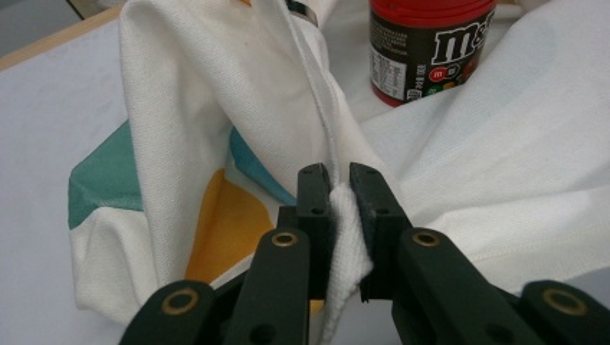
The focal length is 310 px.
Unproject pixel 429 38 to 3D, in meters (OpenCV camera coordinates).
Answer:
(0.061, -0.066, 0.152)

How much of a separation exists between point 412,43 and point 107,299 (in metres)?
0.186

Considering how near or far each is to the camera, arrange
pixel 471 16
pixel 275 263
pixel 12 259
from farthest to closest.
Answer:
pixel 12 259 → pixel 471 16 → pixel 275 263

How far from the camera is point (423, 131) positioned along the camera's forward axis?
0.487ft

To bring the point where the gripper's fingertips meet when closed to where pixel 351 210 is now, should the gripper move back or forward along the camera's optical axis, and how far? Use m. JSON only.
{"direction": "back", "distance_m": 0.024}

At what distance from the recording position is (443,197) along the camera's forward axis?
0.422 ft

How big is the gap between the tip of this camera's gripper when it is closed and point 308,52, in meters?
0.053

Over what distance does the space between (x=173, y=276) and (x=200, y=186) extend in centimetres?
4.1

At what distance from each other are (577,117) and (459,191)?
61 millimetres

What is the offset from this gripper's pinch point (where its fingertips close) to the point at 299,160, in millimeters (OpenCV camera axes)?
(-12, -12, 8)

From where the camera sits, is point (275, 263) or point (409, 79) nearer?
point (275, 263)

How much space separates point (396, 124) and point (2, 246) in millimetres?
246

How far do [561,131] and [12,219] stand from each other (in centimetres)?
31.4

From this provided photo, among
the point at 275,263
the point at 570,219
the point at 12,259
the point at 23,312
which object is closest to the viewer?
the point at 275,263

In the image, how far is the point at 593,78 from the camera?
14.1cm

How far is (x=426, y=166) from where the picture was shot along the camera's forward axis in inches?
5.07

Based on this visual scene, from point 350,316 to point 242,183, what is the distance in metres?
0.091

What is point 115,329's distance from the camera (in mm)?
145

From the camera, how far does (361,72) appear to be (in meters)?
0.221

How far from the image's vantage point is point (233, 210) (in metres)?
0.170

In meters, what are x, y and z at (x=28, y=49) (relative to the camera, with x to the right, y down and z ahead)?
(-0.346, -0.153, 0.387)

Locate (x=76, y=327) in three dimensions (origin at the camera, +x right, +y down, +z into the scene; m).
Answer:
(-0.114, 0.077, 0.155)

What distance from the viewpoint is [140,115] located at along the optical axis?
11.5 cm

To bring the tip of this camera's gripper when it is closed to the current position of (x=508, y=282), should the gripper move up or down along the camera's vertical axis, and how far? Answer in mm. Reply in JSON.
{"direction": "down", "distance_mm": 28}

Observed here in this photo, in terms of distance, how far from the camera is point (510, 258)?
10.5cm

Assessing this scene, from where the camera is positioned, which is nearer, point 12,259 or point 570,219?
point 570,219
